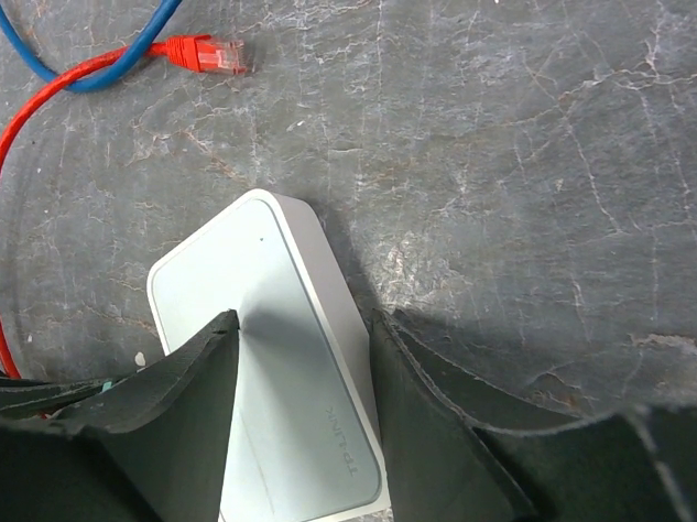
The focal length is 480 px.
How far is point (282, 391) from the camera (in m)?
0.15
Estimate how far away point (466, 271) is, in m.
0.14
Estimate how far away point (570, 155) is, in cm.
12.6
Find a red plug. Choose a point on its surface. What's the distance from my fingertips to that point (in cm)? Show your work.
Where the fingertips would meet: at (304, 320), depth ≈ 14.9 cm
Red plug: at (202, 54), depth ≈ 18.8 cm
Forward = object depth - fingertip depth = 18.8 - 14.9 = 3.9 cm
Right of the fingertips ≈ -4.1 cm
Down from the fingertips ≈ -10.1 cm
Distance = √(forward² + right² + down²) = √(3.9² + (-4.1)² + (-10.1)²) = 11.6 cm
